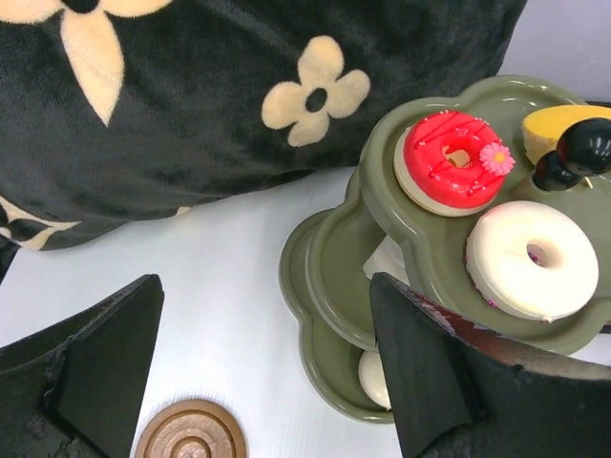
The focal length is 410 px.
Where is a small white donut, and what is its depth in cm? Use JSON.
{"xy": [372, 377], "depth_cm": 41.2}
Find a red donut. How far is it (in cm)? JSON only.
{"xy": [453, 188], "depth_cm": 23.8}
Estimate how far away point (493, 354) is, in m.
0.076
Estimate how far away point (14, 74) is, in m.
0.293
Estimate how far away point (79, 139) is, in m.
0.335
